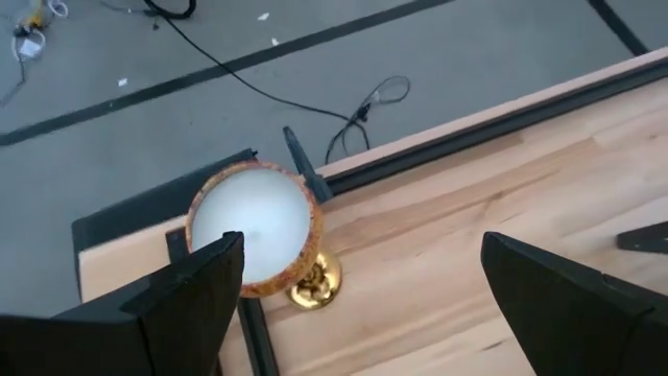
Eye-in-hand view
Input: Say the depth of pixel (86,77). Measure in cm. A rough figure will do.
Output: approximately 158 centimeters
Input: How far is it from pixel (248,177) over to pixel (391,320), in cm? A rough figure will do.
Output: approximately 25 centimeters
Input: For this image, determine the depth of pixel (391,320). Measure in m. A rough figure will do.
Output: approximately 0.35 meters
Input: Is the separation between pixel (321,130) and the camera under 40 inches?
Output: no
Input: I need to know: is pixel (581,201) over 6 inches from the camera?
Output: yes
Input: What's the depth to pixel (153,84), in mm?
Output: approximately 1541 millimeters
